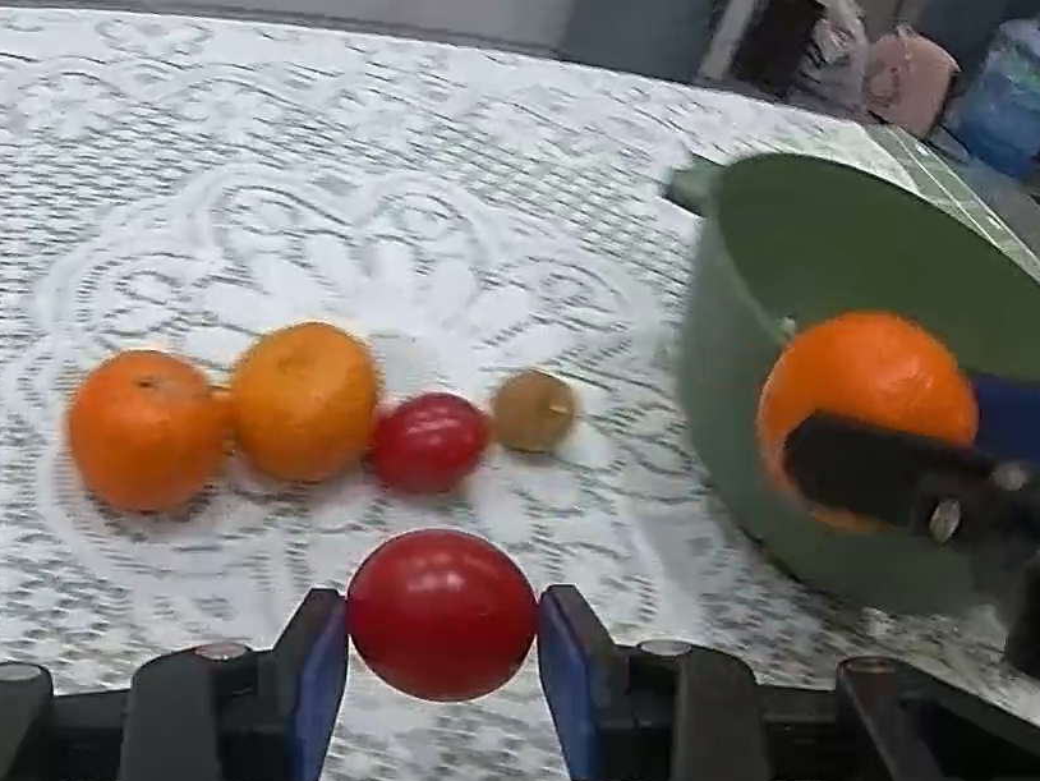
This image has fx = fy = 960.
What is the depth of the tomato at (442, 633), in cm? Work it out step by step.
Physical span ~ 2.8 cm
Endpoints: (442, 531), (442, 701)
Apparent span = 701 - 531 = 170 px
Depth = focal length * physical span / apparent span = 960 * 2.8 / 170 = 15.8 cm
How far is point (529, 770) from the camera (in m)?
0.23
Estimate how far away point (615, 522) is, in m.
0.30
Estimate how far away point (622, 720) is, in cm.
10.4
